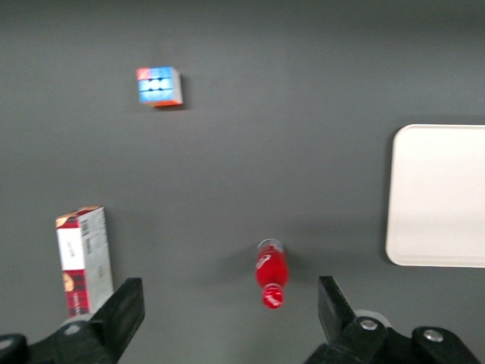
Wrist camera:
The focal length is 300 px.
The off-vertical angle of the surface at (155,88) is 87°.
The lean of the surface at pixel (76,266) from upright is 87°.
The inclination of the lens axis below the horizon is 82°.
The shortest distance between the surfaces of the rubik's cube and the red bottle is 0.29 m.
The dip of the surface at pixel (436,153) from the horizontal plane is 0°.
